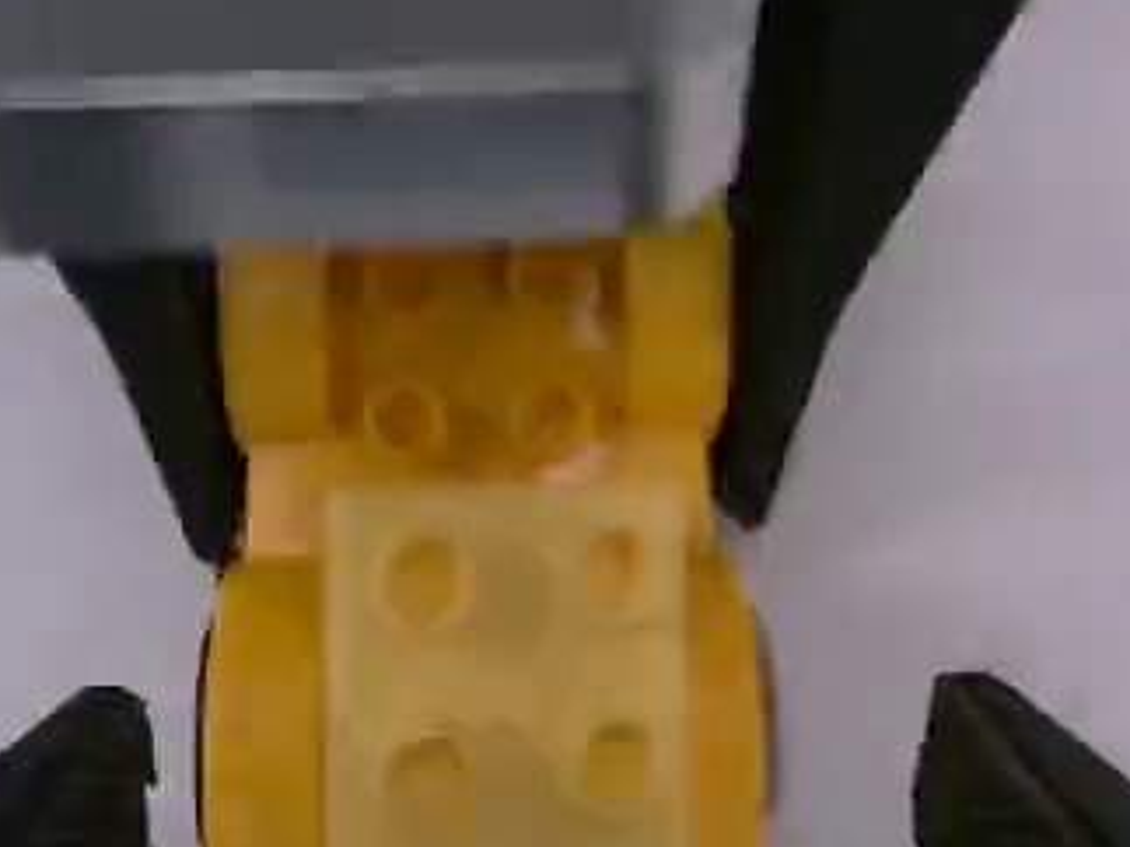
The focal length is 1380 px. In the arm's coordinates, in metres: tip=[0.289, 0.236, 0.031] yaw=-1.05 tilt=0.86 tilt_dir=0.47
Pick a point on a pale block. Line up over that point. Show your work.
Pale block: pixel (505, 743)
Where the gripper would land: (526, 778)
Offset right in the image ≈ -0.002 m
Offset up in the image ≈ 0.003 m
Image right, in the arm's axes = (cos(yaw), sin(yaw)) = (cos(-1.05), sin(-1.05)) = (0.498, -0.867)
Image up, in the arm's axes = (-sin(yaw), cos(yaw)) = (0.867, 0.498)
Move = offset right · image right + offset up · image up = -0.002 · (0.498, -0.867) + 0.003 · (0.867, 0.498) = (0.002, 0.003) m
Target = tip + move = (0.289, 0.236) + (0.002, 0.003) = (0.291, 0.239) m
Length of the move = √(0.002² + 0.003²) = 0.004 m
Lined up before the move (within 0.02 m)? 0.004 < 0.02, so yes
